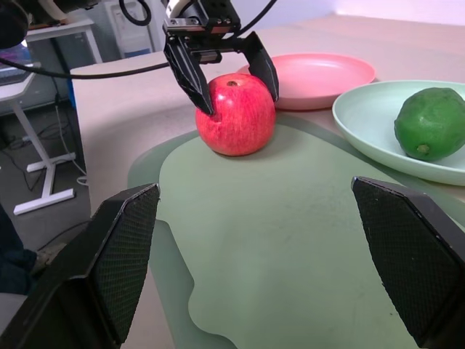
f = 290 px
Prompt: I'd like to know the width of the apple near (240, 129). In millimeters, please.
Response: 74mm wide.

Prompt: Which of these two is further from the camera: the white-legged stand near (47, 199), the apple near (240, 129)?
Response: It would be the white-legged stand.

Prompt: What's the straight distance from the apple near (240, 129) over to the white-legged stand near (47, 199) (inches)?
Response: I get 61.3in.

